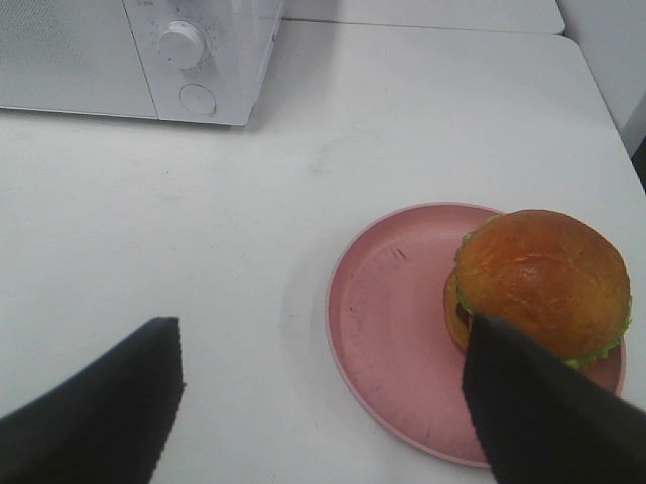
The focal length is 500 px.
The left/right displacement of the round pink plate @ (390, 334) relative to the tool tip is 0.06 metres right.
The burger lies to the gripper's right.
